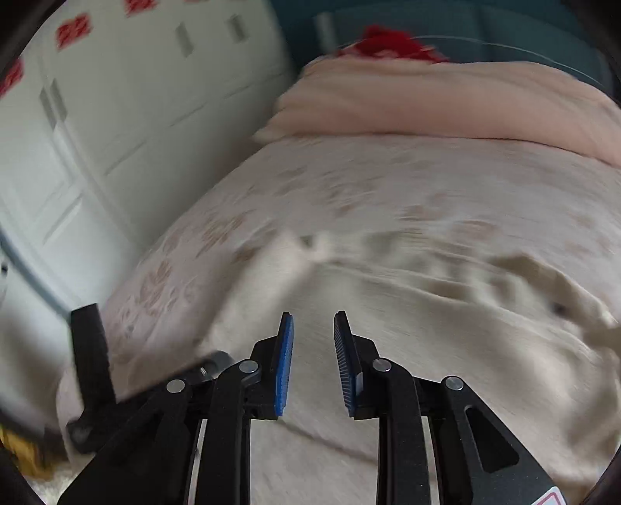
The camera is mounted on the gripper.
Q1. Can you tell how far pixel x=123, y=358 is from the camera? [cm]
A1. roughly 27.2 cm

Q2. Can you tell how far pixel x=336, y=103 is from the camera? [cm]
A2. roughly 56.0 cm

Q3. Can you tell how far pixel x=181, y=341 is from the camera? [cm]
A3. roughly 27.0 cm

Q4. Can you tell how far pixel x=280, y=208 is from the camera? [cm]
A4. roughly 41.5 cm

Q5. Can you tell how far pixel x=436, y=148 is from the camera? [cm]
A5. roughly 44.6 cm

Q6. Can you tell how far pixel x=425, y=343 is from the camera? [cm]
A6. roughly 19.2 cm

